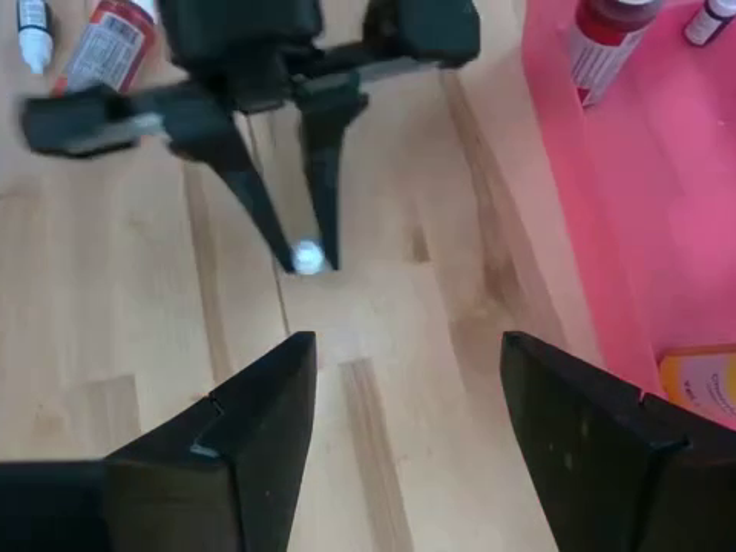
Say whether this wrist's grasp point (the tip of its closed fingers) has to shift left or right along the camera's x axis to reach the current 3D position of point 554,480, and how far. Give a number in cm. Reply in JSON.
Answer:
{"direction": "right", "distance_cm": 2.2}

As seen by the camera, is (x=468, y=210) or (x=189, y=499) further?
(x=468, y=210)

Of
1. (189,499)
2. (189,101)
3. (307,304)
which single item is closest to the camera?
(189,499)

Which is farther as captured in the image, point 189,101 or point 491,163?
point 491,163

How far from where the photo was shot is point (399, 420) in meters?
0.26

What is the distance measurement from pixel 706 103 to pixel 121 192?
0.35m

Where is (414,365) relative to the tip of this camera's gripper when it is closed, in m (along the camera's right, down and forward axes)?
(0.014, 0.030, 0.159)

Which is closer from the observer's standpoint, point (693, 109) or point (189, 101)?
point (189, 101)

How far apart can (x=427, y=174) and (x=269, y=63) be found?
0.392 ft

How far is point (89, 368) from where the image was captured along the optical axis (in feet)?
0.92

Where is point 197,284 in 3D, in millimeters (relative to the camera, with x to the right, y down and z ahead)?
(-97, 5, 285)

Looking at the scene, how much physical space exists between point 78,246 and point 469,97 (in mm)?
248

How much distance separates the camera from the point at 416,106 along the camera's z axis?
29.8 cm

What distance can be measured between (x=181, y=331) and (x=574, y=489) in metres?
0.24

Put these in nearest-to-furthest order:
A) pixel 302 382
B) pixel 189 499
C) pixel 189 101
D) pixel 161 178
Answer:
pixel 189 499, pixel 302 382, pixel 189 101, pixel 161 178

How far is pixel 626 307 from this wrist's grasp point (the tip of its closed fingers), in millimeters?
146

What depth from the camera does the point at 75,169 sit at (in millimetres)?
305

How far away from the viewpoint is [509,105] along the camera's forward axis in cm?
29.4

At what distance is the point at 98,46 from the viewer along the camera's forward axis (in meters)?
0.28

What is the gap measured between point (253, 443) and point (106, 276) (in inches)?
10.36

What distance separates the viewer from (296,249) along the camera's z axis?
0.786 ft

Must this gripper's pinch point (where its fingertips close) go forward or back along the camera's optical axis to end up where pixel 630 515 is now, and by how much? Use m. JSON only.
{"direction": "back", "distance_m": 0.042}

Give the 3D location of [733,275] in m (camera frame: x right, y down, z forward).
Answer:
(0.197, 0.000, 0.265)

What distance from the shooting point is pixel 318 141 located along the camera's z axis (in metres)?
0.21

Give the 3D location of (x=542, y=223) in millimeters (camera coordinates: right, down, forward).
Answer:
(97, -30, 278)

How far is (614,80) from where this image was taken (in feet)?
0.96

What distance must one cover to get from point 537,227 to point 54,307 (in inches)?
11.03
